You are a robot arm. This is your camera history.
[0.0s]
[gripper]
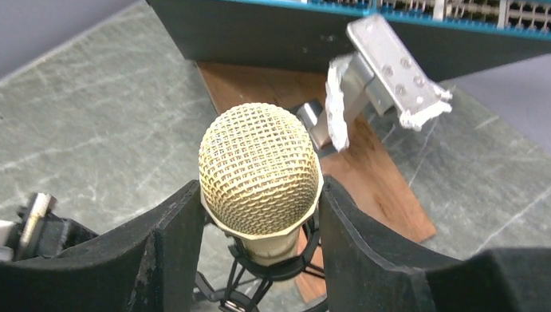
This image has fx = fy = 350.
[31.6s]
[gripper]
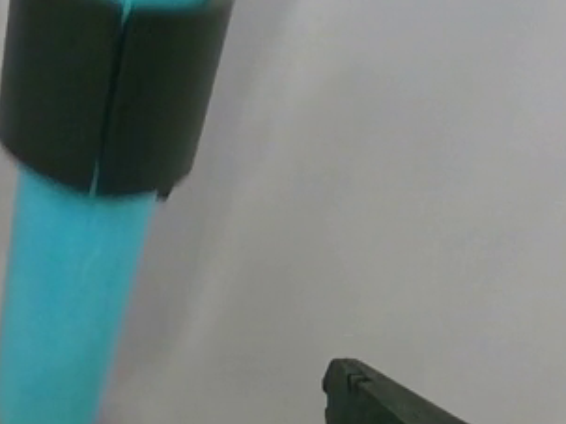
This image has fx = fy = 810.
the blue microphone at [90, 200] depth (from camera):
16.9cm.
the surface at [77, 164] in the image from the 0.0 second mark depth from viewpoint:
50.6cm.
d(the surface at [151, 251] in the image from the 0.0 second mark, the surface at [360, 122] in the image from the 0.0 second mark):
52.6cm.
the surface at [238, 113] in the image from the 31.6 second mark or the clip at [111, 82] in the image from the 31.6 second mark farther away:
The surface at [238, 113] in the image from the 31.6 second mark.
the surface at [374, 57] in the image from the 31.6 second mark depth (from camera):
28.7cm.
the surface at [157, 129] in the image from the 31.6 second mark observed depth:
16.4cm.
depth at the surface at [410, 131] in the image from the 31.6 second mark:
29.6cm.
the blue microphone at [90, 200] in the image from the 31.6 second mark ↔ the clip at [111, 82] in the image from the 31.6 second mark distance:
2.9cm.
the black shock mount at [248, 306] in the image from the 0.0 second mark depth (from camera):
19.7cm.
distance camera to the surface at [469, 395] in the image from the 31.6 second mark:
34.7cm.
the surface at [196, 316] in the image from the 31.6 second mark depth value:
39.3cm.
